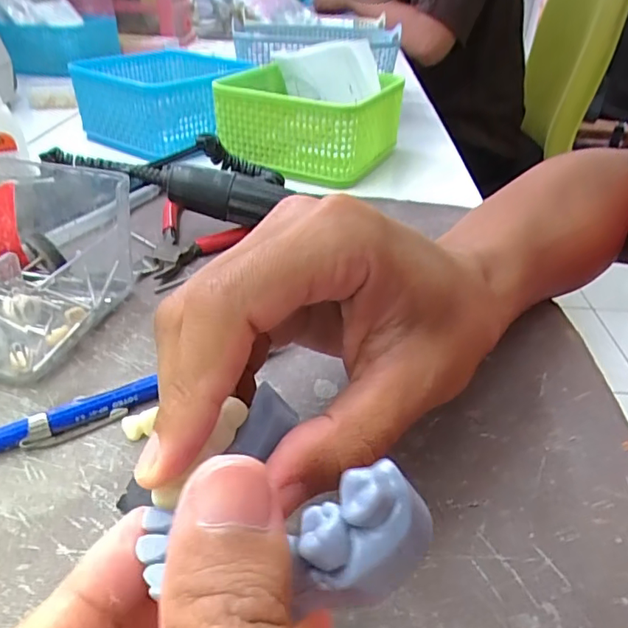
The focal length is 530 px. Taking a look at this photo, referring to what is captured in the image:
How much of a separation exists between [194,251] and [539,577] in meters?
0.235

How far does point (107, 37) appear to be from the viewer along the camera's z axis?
741mm

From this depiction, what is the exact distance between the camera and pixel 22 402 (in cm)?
21.4

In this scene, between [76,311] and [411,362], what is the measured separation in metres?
0.169

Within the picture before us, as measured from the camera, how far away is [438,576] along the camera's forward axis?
0.160m

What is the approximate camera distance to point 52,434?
196 millimetres

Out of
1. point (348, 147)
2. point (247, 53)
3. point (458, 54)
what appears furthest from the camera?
point (458, 54)

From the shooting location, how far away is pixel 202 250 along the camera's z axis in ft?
1.030

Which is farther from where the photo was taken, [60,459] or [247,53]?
[247,53]

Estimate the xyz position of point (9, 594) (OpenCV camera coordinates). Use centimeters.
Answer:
(-8.8, 8.1, 15.2)

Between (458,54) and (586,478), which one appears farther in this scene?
(458,54)

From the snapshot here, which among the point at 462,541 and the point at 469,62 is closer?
the point at 462,541

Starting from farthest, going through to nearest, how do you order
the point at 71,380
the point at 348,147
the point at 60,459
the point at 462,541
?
the point at 348,147 > the point at 71,380 > the point at 60,459 > the point at 462,541

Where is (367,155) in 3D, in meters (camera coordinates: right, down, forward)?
(0.044, -0.130, 0.434)

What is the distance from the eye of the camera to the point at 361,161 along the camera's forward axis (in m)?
0.428

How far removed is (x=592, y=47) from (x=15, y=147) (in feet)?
3.566

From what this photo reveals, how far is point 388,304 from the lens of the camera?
15.2 cm

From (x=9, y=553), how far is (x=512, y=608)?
0.497 ft

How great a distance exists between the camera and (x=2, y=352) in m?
0.216

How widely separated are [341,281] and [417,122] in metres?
0.492

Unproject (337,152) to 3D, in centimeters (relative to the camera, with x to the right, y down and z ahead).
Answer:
(1.8, -12.4, 40.4)

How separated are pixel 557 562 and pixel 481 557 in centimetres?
2.4

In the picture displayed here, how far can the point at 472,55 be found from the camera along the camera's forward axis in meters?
1.025
